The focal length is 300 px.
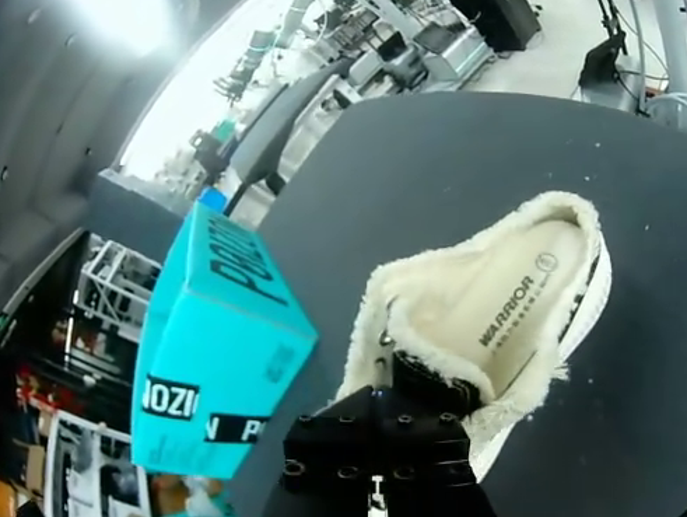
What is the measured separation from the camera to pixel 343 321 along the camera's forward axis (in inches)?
11.86

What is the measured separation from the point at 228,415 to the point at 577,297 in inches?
13.59

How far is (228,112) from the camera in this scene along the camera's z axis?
4.382 meters

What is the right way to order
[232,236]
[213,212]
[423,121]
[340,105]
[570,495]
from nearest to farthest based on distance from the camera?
[570,495] < [423,121] < [232,236] < [213,212] < [340,105]

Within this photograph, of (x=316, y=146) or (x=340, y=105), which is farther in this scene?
(x=340, y=105)

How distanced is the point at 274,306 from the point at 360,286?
0.313 ft

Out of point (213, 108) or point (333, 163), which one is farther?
point (213, 108)

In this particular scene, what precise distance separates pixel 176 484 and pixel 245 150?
87.63 inches

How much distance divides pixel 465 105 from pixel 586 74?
731 mm

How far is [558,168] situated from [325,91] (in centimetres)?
114.6

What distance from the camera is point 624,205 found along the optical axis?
0.454ft

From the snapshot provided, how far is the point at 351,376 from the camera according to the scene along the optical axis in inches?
5.54

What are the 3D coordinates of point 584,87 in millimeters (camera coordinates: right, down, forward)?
(750, -591, 598)

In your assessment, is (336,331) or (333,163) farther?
(333,163)

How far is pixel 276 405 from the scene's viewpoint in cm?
31.7

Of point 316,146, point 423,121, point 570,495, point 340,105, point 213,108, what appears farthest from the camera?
point 213,108

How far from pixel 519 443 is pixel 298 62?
208.94 inches

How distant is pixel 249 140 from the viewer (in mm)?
1727

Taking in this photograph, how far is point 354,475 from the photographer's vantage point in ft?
0.201

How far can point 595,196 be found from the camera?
0.524 ft

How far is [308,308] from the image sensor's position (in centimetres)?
35.7

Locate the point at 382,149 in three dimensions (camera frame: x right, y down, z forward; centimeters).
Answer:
(5.4, -16.1, 41.2)

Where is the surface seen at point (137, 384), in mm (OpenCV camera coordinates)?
(-354, 197, 374)
